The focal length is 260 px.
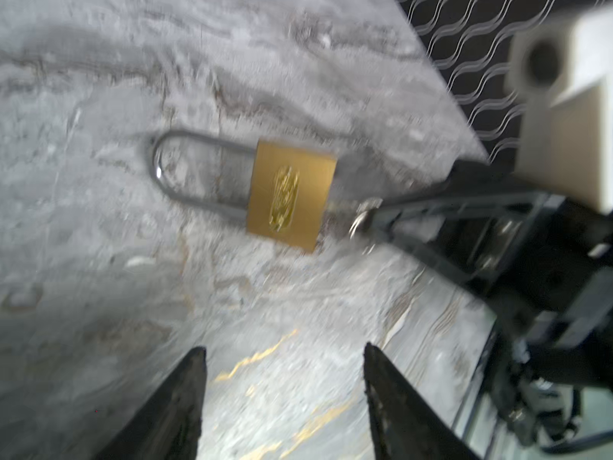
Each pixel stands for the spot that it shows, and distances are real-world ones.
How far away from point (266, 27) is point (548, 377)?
46.1 centimetres

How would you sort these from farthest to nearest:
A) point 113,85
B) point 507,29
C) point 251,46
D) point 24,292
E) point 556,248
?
point 507,29 > point 251,46 > point 113,85 > point 556,248 > point 24,292

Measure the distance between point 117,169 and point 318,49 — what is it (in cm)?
27.1

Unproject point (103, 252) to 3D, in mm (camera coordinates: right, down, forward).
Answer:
(-115, 12, 138)

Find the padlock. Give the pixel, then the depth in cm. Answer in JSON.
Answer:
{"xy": [290, 194], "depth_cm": 14.4}

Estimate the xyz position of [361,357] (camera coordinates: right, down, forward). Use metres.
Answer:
(0.043, 0.096, 0.218)

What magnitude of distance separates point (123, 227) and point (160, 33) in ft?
0.515

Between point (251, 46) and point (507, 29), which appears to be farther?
point (507, 29)

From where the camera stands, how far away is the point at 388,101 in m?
0.367

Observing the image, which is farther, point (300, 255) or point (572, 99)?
point (300, 255)

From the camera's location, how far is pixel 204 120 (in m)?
0.196

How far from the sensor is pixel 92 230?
0.450ft

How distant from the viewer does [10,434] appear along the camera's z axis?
0.105m

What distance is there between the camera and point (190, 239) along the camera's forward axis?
0.546 feet

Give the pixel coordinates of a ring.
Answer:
(359, 219)

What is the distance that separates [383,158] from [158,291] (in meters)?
0.276

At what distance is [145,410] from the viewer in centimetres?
6.5

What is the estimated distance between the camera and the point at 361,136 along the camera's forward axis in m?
0.307

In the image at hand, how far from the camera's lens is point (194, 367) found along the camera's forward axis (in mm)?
84
